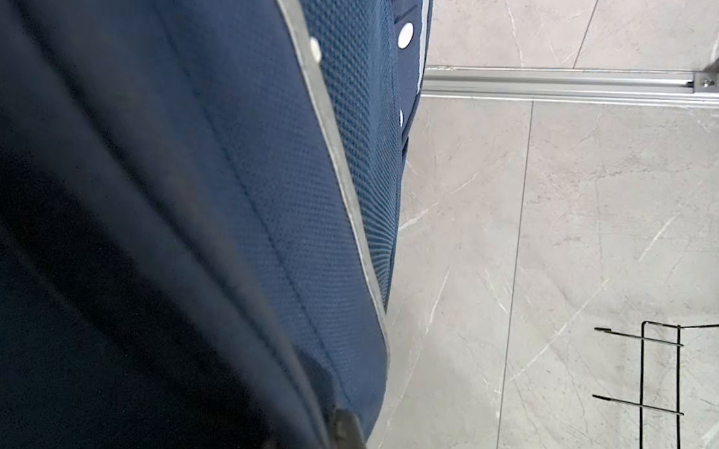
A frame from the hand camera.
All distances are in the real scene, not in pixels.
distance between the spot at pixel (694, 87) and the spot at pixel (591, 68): 12.6 cm
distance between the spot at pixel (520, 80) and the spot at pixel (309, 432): 70.1 cm
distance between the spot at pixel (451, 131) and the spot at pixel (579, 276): 27.2 cm
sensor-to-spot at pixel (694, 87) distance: 62.1 cm
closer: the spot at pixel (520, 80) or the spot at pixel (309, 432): the spot at pixel (309, 432)
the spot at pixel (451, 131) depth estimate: 72.0 cm
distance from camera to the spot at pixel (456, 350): 65.8 cm
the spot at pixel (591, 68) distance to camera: 65.0 cm
